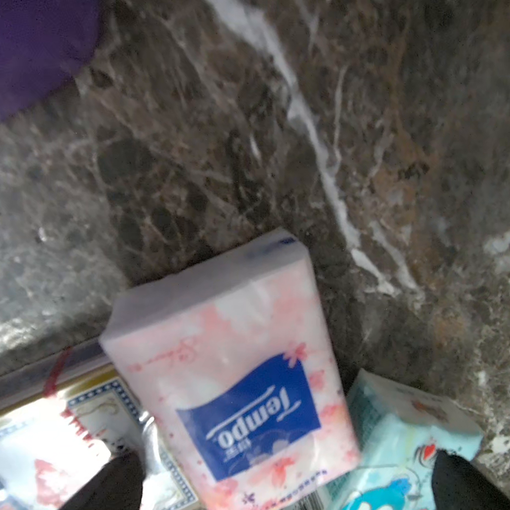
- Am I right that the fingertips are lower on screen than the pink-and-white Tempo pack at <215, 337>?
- Yes.
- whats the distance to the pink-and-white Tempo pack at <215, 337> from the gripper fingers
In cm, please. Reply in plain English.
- The pink-and-white Tempo pack at <215, 337> is located 4.5 cm from the end effector's fingertips.
